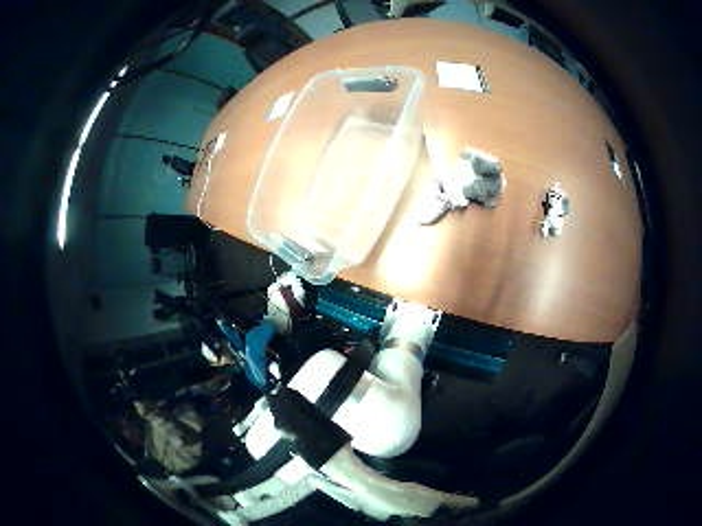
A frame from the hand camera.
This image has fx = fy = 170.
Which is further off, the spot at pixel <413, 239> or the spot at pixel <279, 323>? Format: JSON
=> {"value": "spot at pixel <279, 323>"}
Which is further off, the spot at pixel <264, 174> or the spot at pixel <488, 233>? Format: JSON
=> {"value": "spot at pixel <264, 174>"}
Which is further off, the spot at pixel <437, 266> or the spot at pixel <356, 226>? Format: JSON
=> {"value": "spot at pixel <437, 266>"}
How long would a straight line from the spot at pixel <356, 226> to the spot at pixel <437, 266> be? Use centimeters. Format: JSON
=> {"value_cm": 22.7}
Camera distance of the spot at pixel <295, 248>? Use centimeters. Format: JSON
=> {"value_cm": 34.8}
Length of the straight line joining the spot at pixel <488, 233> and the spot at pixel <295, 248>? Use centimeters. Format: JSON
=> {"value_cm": 42.6}
